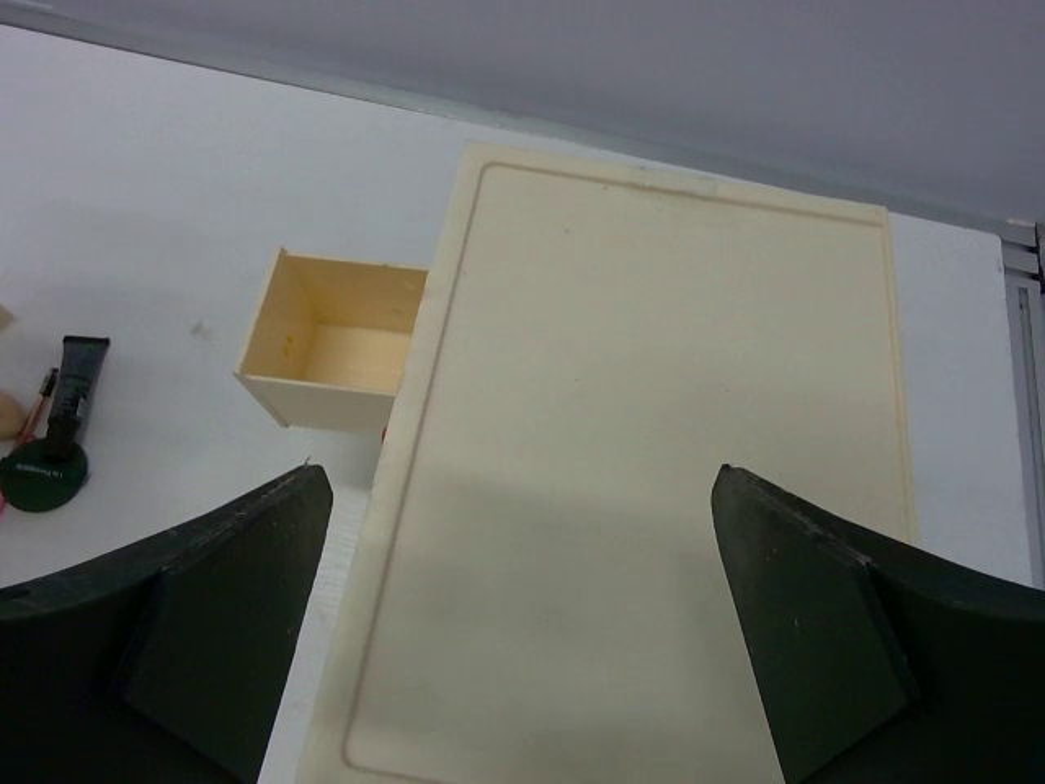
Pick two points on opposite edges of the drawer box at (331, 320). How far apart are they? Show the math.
Physical size ≈ 9.2 cm
Opposite edges: (305, 427), (346, 262)
Size in pixels = √((346 - 305)² + (427 - 262)²) = 170 px
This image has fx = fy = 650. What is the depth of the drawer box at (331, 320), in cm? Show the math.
Distance from the camera = focal length × physical size / size in pixels = 650 × 9.2 / 170 = 35.2 cm
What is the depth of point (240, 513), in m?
0.109
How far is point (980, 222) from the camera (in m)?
0.560
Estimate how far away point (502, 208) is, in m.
0.239
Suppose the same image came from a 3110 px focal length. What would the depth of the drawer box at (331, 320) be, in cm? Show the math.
Distance from the camera = focal length × physical size / size in pixels = 3110 × 9.2 / 170 = 168.3 cm
